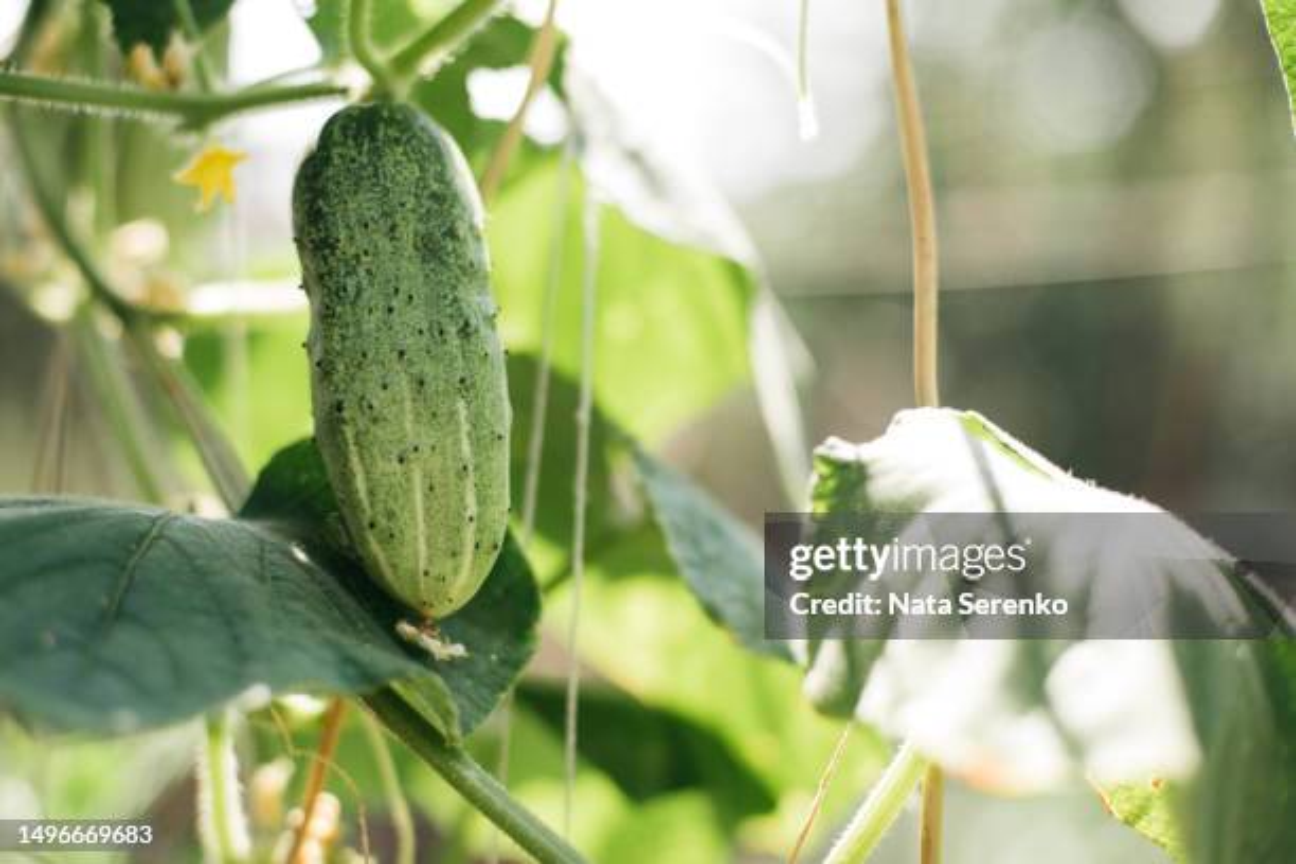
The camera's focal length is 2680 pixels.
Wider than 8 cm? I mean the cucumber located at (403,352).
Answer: No
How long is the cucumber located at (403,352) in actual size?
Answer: About 10.0 cm
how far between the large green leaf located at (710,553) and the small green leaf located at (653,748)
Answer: About 13.0 cm
